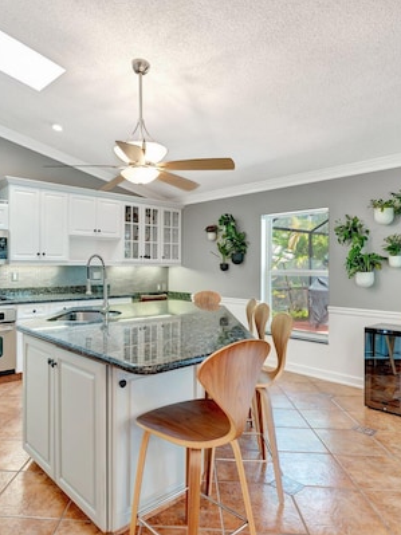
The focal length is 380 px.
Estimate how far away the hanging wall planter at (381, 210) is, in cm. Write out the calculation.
Edge pixels: (383, 198), (383, 225)
Physical size ≈ 25.4 cm
Size in pixels = 225 - 198 = 27 px
Distance = focal length · physical size / size in pixels = 380 · 25.4 / 27 = 357.5 cm
